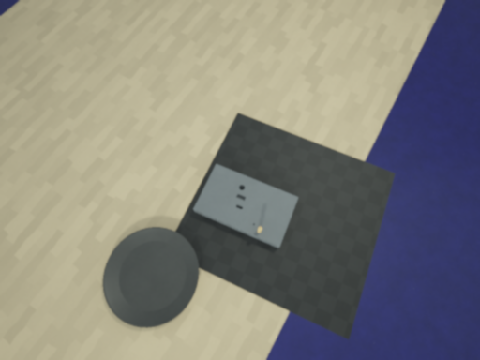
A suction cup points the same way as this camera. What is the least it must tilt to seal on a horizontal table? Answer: ~20°.
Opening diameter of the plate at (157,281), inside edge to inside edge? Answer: ~18 cm.
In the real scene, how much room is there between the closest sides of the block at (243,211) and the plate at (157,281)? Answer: ~5 cm.
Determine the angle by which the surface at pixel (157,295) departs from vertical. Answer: ~90°.
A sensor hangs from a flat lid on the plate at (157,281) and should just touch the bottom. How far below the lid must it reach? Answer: ~1 cm.
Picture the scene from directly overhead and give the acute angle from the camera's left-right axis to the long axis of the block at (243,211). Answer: ~23°.
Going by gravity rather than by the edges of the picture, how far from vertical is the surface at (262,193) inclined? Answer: ~90°.
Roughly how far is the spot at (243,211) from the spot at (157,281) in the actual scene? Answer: ~21 cm.
